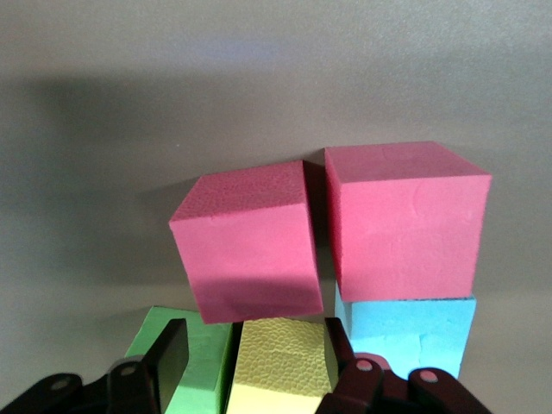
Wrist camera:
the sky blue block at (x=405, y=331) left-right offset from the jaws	Right 3 inches
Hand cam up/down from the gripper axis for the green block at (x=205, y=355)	Down
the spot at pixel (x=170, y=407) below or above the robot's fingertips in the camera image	Below
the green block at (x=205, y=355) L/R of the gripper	Left
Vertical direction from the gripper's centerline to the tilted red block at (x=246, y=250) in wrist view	Up
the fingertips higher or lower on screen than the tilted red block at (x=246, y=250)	Lower
